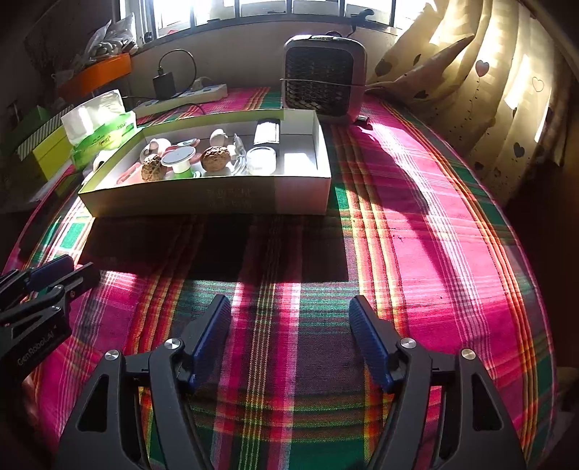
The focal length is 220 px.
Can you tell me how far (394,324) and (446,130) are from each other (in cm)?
69.6

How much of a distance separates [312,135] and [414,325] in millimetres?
234

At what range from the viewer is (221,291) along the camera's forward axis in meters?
0.131

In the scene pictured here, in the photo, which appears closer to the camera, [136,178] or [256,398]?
[256,398]

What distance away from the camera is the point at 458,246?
0.149m

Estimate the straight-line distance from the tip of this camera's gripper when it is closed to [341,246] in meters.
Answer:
0.054

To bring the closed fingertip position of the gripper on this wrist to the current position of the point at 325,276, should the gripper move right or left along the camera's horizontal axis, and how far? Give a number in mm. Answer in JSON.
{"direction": "right", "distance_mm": 23}

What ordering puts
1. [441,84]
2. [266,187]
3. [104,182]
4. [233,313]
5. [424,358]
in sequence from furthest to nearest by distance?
[441,84] > [104,182] > [266,187] > [233,313] > [424,358]

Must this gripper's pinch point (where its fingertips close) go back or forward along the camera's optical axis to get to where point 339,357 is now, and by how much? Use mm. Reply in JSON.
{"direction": "back", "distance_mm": 23}

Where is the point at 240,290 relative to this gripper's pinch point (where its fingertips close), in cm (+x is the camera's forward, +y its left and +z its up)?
(0.3, 3.0, 0.7)

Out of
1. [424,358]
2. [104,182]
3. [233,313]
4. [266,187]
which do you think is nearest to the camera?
[424,358]

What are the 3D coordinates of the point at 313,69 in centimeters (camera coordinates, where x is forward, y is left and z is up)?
(22.7, -3.4, 22.6)

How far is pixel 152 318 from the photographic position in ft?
0.385

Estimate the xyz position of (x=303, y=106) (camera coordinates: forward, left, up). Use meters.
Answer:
(0.270, -0.022, 0.190)

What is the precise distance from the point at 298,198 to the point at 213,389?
0.133 m

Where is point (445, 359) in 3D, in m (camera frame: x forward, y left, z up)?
(0.064, -0.064, -0.047)

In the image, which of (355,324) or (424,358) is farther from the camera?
(355,324)

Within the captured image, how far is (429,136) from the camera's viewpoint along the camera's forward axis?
0.299 meters

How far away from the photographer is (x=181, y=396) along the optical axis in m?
0.050

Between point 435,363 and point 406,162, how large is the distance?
0.236 meters

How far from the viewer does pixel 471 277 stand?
13.0cm

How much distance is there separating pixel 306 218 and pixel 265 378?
0.114 metres

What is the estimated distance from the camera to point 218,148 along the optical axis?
19.3 cm

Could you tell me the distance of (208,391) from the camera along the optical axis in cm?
9.3

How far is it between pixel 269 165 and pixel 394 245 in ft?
0.416

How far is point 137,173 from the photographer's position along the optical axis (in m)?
0.190

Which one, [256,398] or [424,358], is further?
[256,398]
